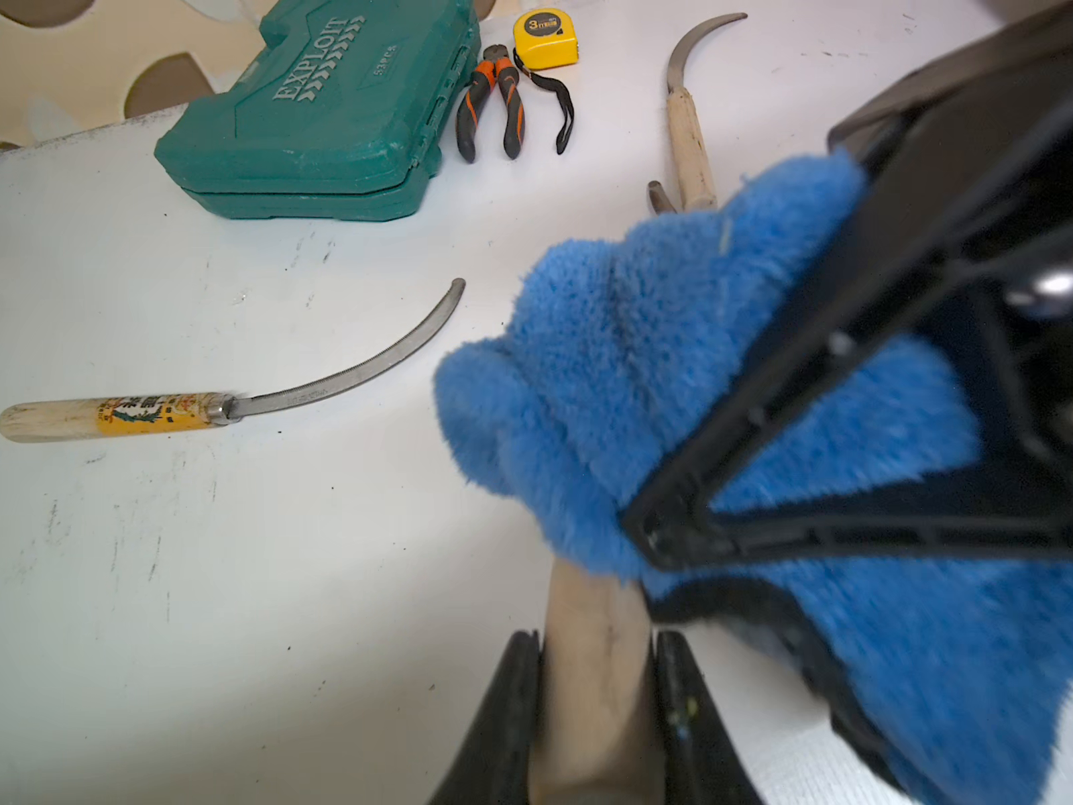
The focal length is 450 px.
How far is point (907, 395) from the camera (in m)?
0.07
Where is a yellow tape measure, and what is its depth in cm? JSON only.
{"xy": [543, 29], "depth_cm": 41.3}
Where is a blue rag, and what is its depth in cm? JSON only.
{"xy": [964, 644], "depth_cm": 8.3}
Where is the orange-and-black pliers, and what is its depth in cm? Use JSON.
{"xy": [494, 71], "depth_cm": 40.9}
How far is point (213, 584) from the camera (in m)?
0.24
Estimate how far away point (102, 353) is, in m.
0.32
